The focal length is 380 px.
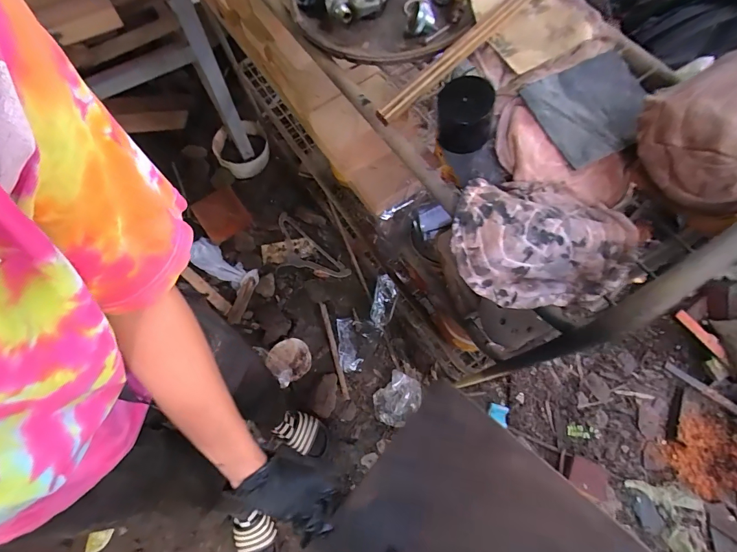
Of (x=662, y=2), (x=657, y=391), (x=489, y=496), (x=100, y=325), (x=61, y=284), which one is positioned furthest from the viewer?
(x=662, y=2)

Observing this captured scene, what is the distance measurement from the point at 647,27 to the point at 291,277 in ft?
5.212

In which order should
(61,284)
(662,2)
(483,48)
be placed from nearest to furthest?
(61,284) < (483,48) < (662,2)

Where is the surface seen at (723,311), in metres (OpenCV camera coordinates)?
(1.214, 0.123, 1.310)

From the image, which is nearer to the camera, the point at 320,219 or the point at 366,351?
the point at 366,351

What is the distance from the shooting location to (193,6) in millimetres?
1252

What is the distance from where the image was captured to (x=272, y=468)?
1.371ft

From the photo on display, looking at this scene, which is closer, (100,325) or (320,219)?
(100,325)

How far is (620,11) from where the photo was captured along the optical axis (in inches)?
57.86

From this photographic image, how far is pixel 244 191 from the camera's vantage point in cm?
174.8

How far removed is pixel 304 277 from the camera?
1477 millimetres

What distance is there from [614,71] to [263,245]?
133.1cm

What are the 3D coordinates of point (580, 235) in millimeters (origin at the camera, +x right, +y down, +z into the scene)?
(203, -38, 366)

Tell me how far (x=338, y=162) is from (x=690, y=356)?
53.06 inches

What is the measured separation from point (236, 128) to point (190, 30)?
0.352 metres

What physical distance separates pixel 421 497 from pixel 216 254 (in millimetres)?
1334

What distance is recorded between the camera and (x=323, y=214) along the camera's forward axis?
1.545 metres

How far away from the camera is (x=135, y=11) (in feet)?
4.506

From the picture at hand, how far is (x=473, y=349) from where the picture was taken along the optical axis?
943mm

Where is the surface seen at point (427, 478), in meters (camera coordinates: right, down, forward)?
(0.071, 0.248, 0.457)

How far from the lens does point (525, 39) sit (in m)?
0.493

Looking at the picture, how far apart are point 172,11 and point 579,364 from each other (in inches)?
73.08

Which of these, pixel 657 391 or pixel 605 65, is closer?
pixel 605 65
